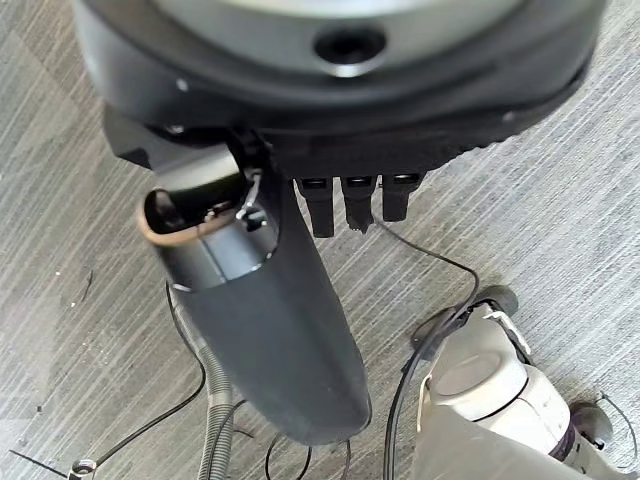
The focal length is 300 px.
Question: How far into the scene is point <587, 228>, counting from the camera? Use millimeters. A rough figure will do. Leave out the unit.
Answer: 520

Question: From the camera's point of view, is point <56, 231> or point <439, 431> farther away?
Answer: point <56, 231>

Question: Estimate the distance from the camera to point <144, 222>. Use millimeters. A rough figure will do. Leave out the unit.
Answer: 66

Question: How far away from the viewer does point <438, 306> sit? Use millimeters. A rough figure will do. Leave out the unit.
Answer: 576

Question: Which one's further back, point <484, 59> or point <179, 440>?
Answer: point <179, 440>

